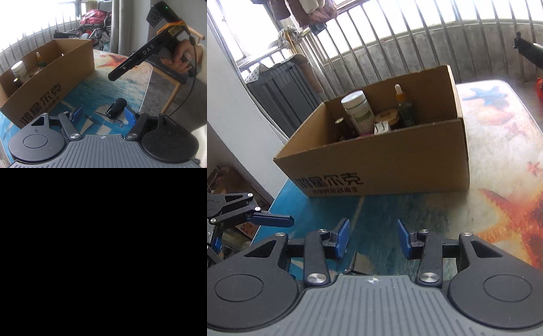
Q: How distant is the spot at pixel column 40, row 59 from the wooden chair at column 172, row 75? Reply in plain English.
A: Straight line: 59.1 centimetres.
Q: quick check: the wooden chair at column 172, row 75 or the spot at pixel column 107, row 25 closer to cam? Reply in plain English.
A: The wooden chair at column 172, row 75, I think.
Q: Which of the spot at pixel column 40, row 59 and the spot at pixel column 149, row 101 is the camera farther from? Reply in plain English.
A: The spot at pixel column 149, row 101, it's more distant.
